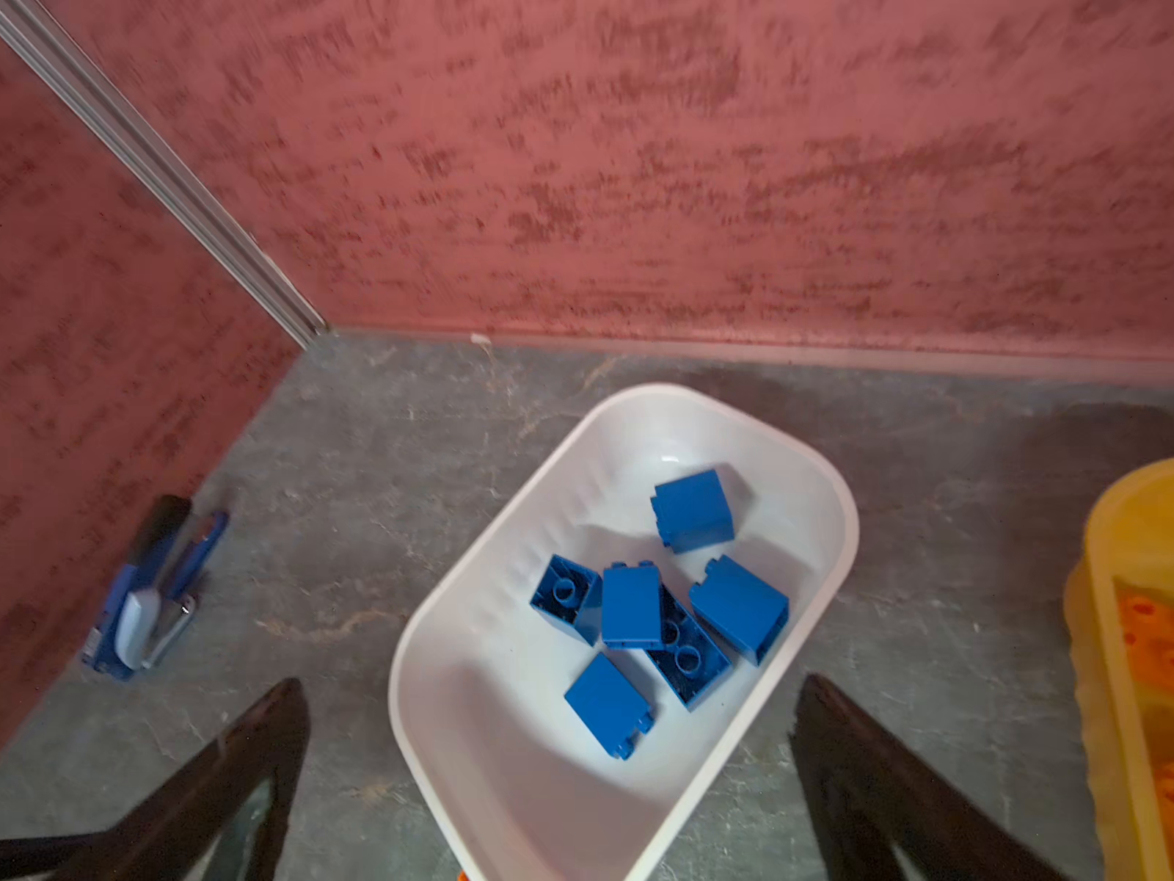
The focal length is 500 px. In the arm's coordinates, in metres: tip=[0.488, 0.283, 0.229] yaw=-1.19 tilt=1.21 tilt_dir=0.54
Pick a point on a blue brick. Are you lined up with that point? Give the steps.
Blue brick: at (612, 708)
Where the gripper would land, going straight down: (676, 798)
Gap right in the picture ~ -0.035 m
Gap up in the picture ~ 0.043 m
Picture right, in the arm's axes = (cos(yaw), sin(yaw)) = (cos(-1.19), sin(-1.19)) = (0.372, -0.928)
Picture up, in the arm's axes = (-sin(yaw), cos(yaw)) = (0.928, 0.372)
Move = gap right * picture right + gap up * picture up = -0.035 * (0.372, -0.928) + 0.043 * (0.928, 0.372) = (0.027, 0.048) m
Target = tip + move = (0.488, 0.283) + (0.027, 0.048) = (0.515, 0.331) m
Distance to move = sqrt(0.027**2 + 0.048**2) = 0.055 m
Lined up (within 0.02 m)? 0.055 >= 0.02, so no
